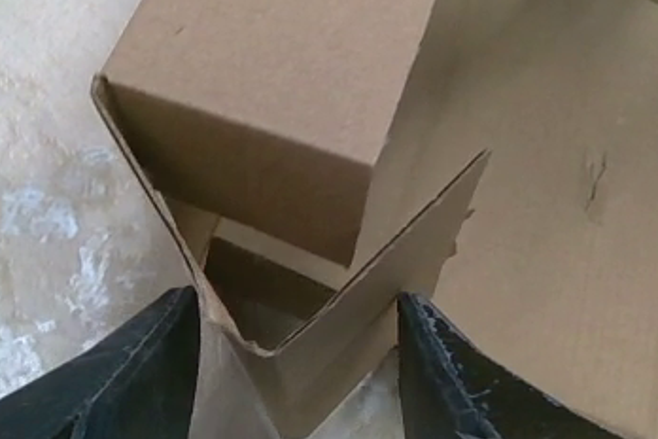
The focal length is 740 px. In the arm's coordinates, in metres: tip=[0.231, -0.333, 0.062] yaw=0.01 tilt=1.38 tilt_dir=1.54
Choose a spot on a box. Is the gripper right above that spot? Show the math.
Box: at (358, 63)
Spot straight below the gripper: (261, 382)
Offset right in the image: about 0.000 m
Offset up in the image: about 0.025 m
Image right, in the arm's axes = (cos(yaw), sin(yaw)) = (cos(0.01), sin(0.01)) = (1.000, 0.010)
Image up, in the arm's axes = (-sin(yaw), cos(yaw)) = (-0.010, 1.000)
Move = offset right * image right + offset up * image up = 0.000 * (1.000, 0.010) + 0.025 * (-0.010, 1.000) = (0.000, 0.025) m
Goal = tip + move = (0.231, -0.333) + (0.000, 0.025) = (0.231, -0.308) m
Length of the move = sqrt(0.000^2 + 0.025^2) = 0.025 m
Lined up (within 0.02 m)? 0.025 >= 0.02, so no
